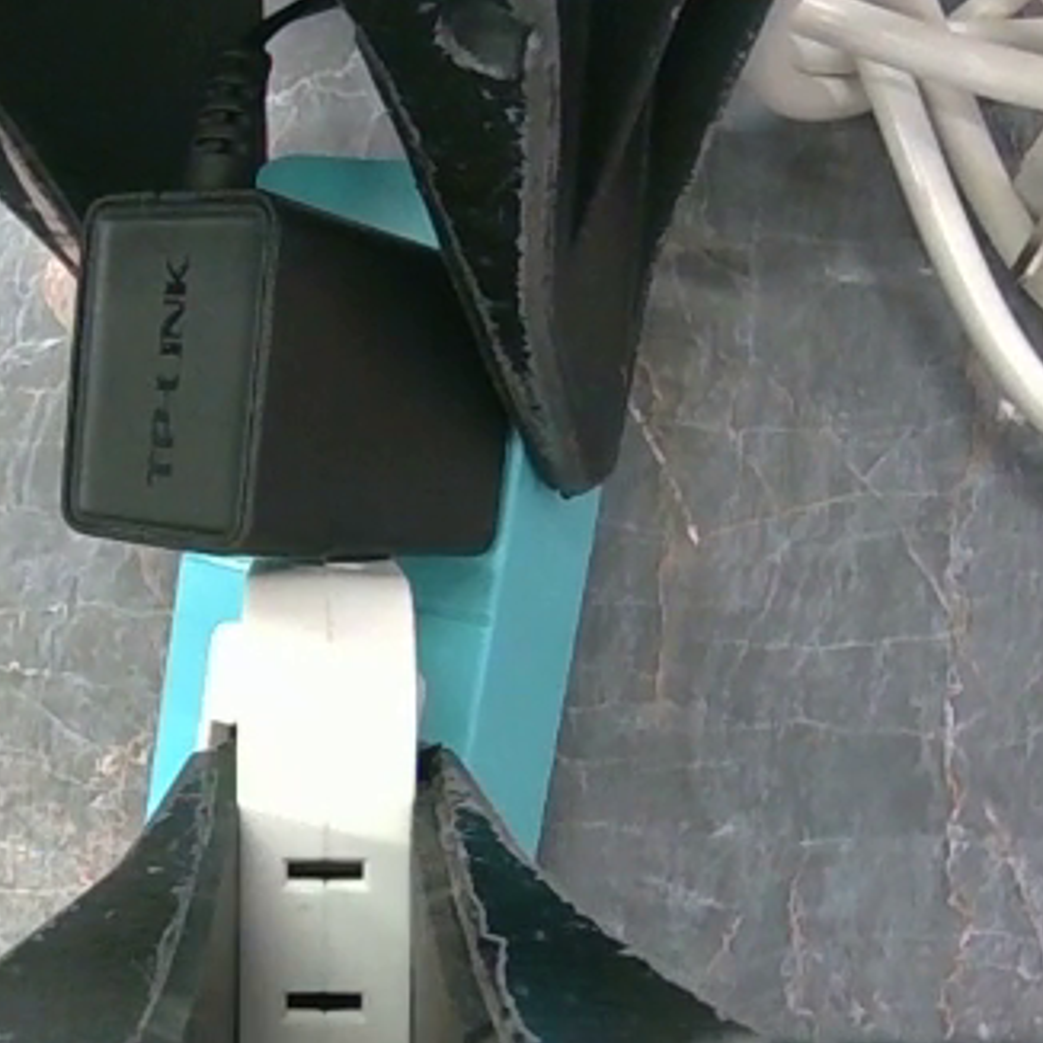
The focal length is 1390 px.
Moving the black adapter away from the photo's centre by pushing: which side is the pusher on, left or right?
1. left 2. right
2
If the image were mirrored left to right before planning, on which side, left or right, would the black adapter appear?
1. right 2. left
1
